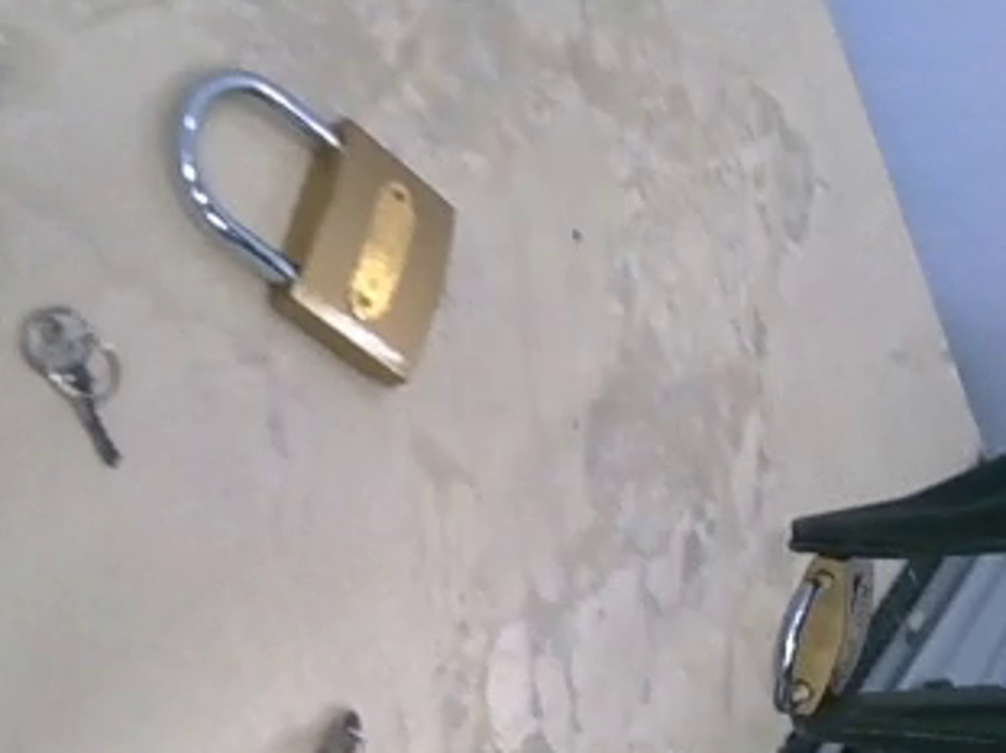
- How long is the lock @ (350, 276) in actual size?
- Around 0.099 metres
